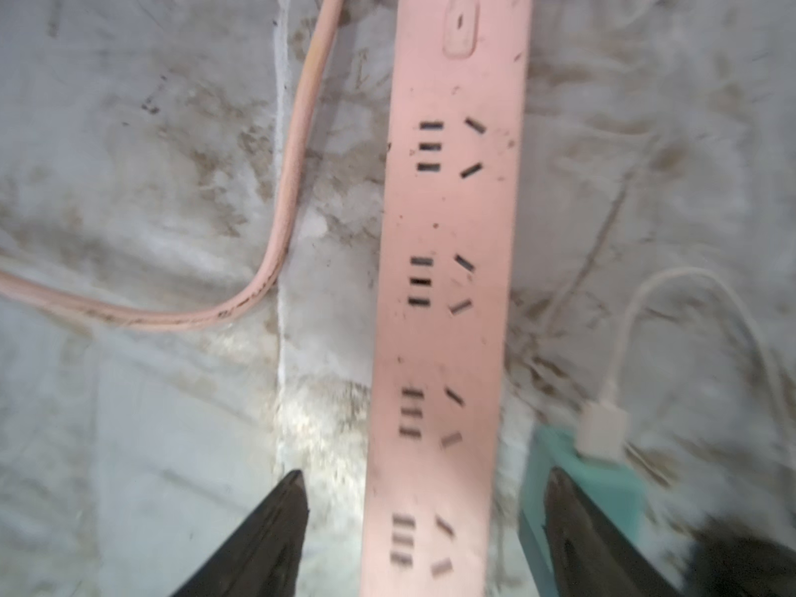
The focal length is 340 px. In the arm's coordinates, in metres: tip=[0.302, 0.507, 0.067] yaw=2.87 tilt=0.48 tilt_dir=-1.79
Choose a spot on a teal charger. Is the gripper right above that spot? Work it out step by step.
Teal charger: at (608, 481)
Going straight down, the gripper lands at: (429, 456)
Gap right in the image ≈ 0.057 m
Gap up in the image ≈ -0.003 m
Image right, in the arm's axes = (cos(yaw), sin(yaw)) = (cos(2.87), sin(2.87)) = (-0.963, 0.268)
Image up, in the arm's axes = (-sin(yaw), cos(yaw)) = (-0.268, -0.963)
Move = gap right × image right + gap up × image up = 0.057 × (-0.963, 0.268) + (-0.003) × (-0.268, -0.963) = (-0.054, 0.018) m
Goal = tip + move = (0.302, 0.507) + (-0.054, 0.018) = (0.248, 0.525) m
Distance to move = √((-0.054)² + 0.018²) = 0.057 m
Lined up (within 0.02 m)? 0.057 ≥ 0.02, so no
